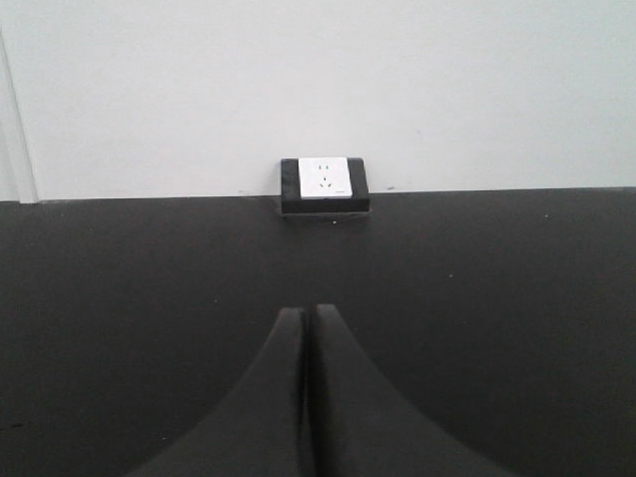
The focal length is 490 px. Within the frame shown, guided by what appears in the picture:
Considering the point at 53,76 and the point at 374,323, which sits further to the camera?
the point at 53,76

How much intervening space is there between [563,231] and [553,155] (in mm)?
211

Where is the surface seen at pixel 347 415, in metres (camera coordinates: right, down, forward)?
(0.004, 0.026, 0.074)

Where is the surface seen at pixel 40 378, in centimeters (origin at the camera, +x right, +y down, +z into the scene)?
(-25.0, 12.6, 44.9)

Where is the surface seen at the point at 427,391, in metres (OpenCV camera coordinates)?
(0.096, 0.134, 0.444)

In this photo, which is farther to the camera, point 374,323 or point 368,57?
point 368,57

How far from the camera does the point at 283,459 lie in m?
0.062

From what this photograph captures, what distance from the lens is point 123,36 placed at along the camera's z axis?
745 mm

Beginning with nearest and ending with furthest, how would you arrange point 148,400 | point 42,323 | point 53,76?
point 148,400 → point 42,323 → point 53,76

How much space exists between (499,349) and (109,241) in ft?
1.739

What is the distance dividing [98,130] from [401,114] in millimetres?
507

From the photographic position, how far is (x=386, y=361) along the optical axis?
0.480m

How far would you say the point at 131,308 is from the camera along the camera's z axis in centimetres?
55.3

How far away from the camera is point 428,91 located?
82.7 cm

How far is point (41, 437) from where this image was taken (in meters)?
0.389

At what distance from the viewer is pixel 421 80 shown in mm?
818

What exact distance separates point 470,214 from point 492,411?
0.436 meters

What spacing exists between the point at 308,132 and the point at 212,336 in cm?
44.5

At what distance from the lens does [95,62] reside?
2.488 feet

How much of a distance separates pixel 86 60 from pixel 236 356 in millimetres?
554

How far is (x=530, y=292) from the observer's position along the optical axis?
59.8cm

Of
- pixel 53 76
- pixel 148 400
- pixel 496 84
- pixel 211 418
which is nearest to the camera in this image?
pixel 211 418
